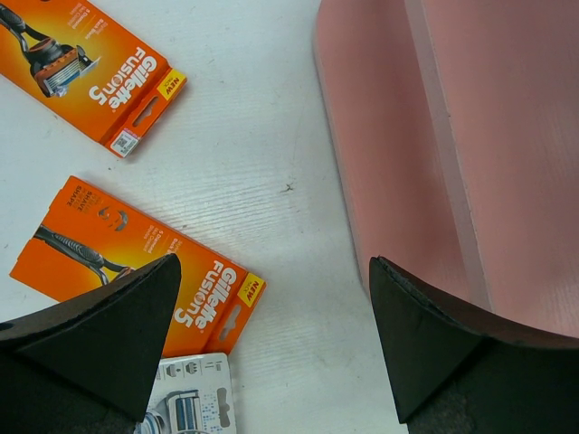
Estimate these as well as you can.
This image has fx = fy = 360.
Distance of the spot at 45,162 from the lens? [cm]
Around 32.6 cm
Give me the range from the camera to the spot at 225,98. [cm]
Around 35.2 cm
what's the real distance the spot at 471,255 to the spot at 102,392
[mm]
Around 165 mm
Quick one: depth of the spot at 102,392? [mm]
Around 88 mm
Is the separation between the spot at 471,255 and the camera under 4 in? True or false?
False
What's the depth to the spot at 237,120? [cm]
Around 35.2 cm
